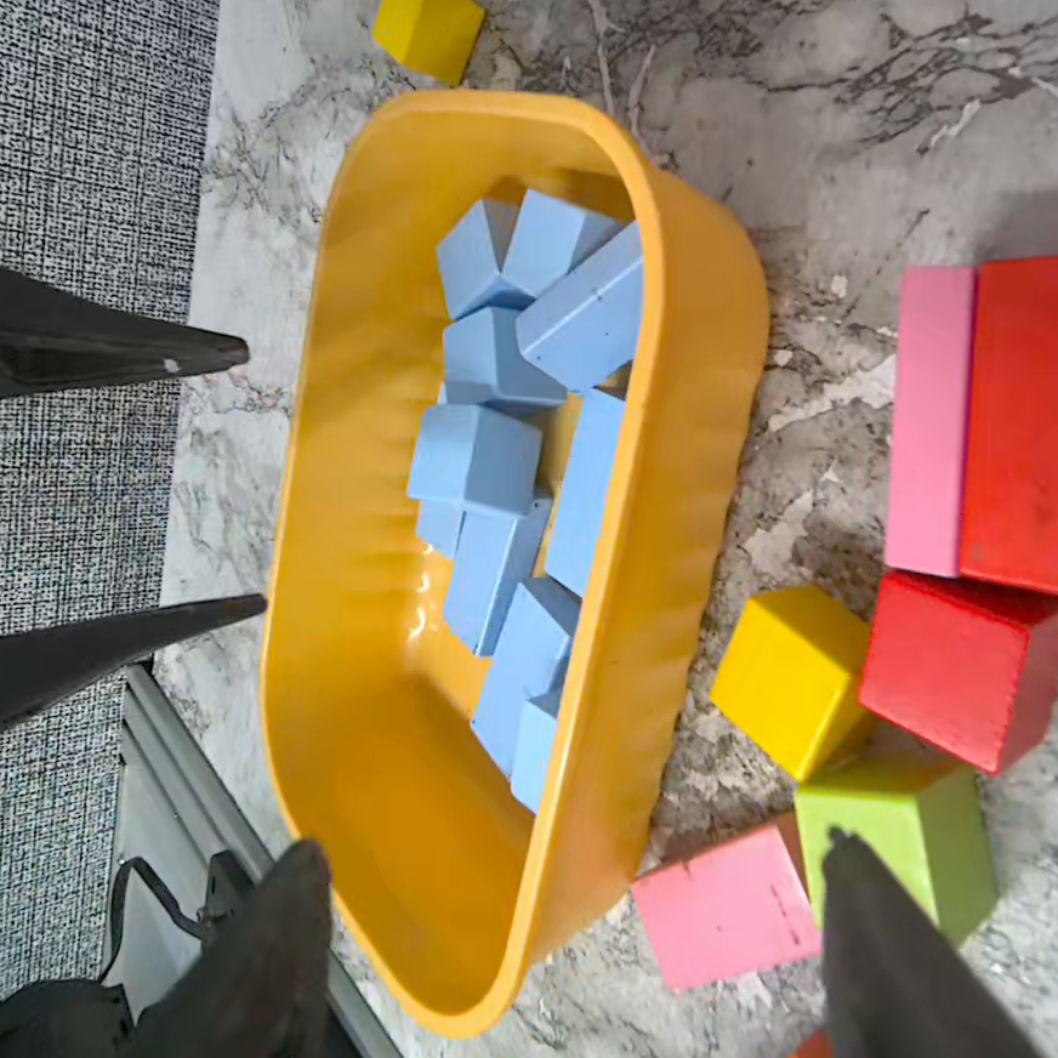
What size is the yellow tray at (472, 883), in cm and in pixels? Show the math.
Actual size ≈ 23.9 cm
Edge pixels: (433, 1029), (571, 100)
Size in pixels = √((571 − 433)² + (1029 − 100)²) = 939 px
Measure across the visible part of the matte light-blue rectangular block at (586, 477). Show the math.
Actual size ≈ 6.2 cm
Edge pixels: (565, 586), (603, 392)
Size in pixels = √((603 − 565)² + (586 − 392)²) = 198 px
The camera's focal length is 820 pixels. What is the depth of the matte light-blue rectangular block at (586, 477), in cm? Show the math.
Distance = focal length × actual size / size in pixels = 820 × 6.2 / 198 = 25.7 cm
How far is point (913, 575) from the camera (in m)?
0.177
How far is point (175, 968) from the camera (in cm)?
52.4
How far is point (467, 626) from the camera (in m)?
0.305
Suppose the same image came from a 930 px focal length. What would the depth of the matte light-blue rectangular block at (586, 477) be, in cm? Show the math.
Distance = focal length × actual size / size in pixels = 930 × 6.2 / 198 = 29.1 cm
